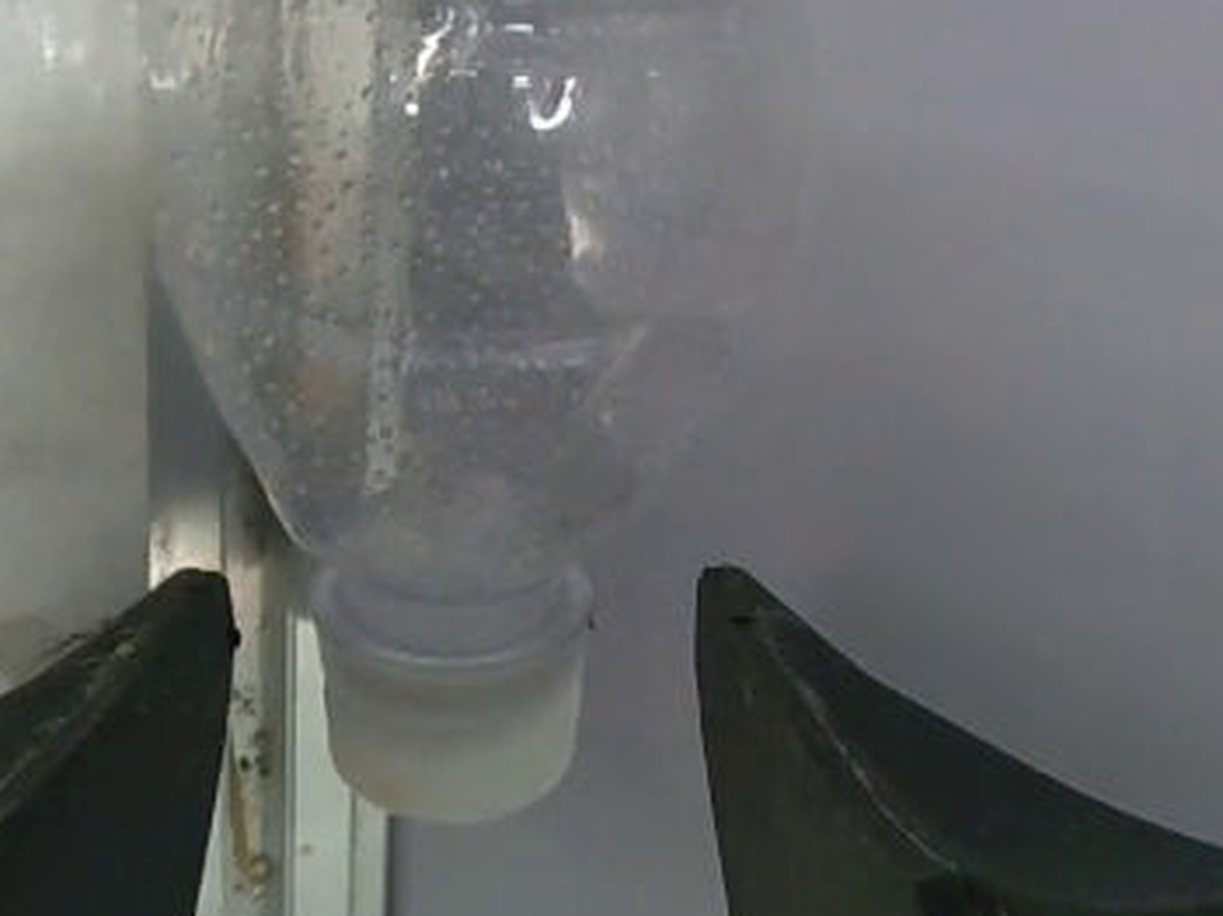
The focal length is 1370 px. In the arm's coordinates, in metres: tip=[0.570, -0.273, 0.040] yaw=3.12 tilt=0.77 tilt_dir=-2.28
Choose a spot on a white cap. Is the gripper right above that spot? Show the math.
White cap: pixel (454, 698)
Going straight down, the gripper lands at: (458, 599)
Error right in the image ≈ -0.008 m
Error up in the image ≈ -0.003 m
Image right, in the arm's axes = (cos(yaw), sin(yaw)) = (cos(3.12), sin(3.12)) = (-1.000, 0.022)
Image up, in the arm's axes = (-sin(yaw), cos(yaw)) = (-0.022, -1.000)
Move = error right × image right + error up × image up = -0.008 × (-1.000, 0.022) + (-0.003) × (-0.022, -1.000) = (0.008, 0.003) m
New position = tip + move = (0.570, -0.273) + (0.008, 0.003) = (0.578, -0.270) m
Length of the move = √(0.008² + 0.003²) = 0.009 m
Lined up (within 0.02 m)? 0.009 < 0.02, so yes
